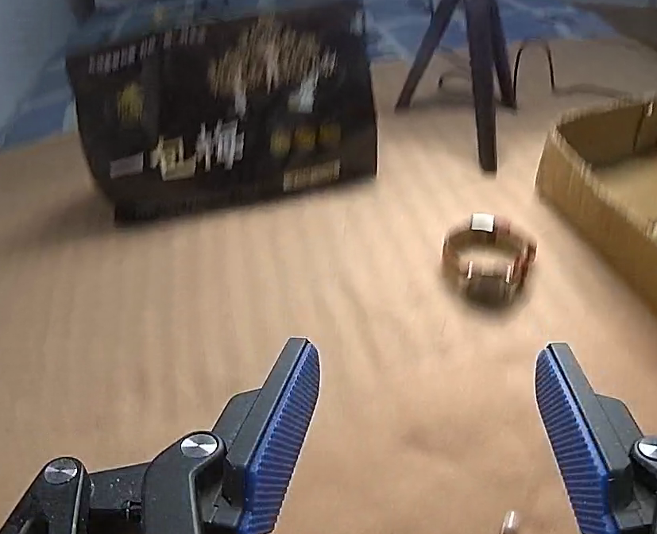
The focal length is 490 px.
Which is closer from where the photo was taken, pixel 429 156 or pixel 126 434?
pixel 126 434

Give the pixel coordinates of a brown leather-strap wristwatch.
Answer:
(490,259)

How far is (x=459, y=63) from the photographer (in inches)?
21.37

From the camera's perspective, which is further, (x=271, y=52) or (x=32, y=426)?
(x=271, y=52)

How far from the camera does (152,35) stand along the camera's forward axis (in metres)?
0.315

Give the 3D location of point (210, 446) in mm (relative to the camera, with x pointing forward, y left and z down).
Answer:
(83, 22, 32)

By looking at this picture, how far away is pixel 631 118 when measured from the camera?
0.354 metres

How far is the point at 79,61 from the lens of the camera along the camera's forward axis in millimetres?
315

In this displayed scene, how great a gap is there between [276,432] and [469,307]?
240 millimetres

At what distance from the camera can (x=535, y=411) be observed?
0.253 meters

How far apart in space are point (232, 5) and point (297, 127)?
24.19 inches

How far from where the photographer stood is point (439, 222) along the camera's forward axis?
1.194 feet

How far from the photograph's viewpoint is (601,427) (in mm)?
77

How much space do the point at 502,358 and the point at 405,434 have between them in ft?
0.251

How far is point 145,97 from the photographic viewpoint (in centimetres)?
34.1

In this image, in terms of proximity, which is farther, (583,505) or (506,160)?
(506,160)

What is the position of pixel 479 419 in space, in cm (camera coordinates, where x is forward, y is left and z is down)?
(25.5, -8.1, 8.7)

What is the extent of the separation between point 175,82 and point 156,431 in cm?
24.2
